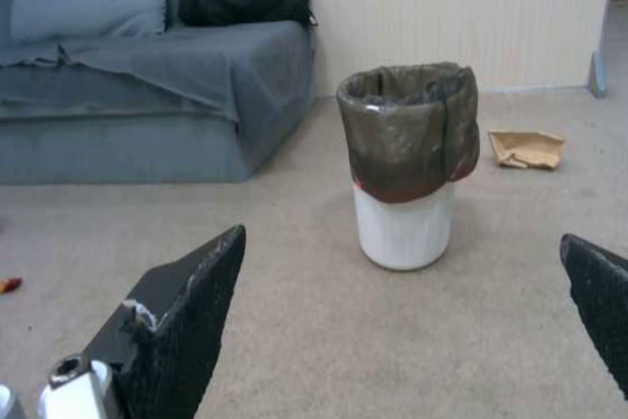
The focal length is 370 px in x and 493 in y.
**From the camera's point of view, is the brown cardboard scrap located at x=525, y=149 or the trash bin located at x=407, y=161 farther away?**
The brown cardboard scrap

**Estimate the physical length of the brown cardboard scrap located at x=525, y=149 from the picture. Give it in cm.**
18.0 cm

